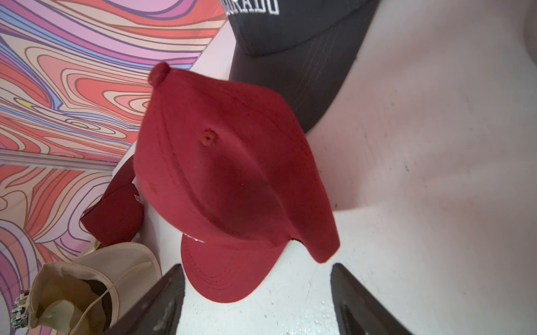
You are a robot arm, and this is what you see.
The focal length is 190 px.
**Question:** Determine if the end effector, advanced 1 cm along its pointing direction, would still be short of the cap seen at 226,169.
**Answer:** Yes.

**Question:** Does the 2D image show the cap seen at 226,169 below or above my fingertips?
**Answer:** Above.

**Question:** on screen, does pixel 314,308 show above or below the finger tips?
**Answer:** Below.

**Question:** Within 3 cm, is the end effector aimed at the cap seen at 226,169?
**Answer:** No.

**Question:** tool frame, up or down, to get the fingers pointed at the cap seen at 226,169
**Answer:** Up.

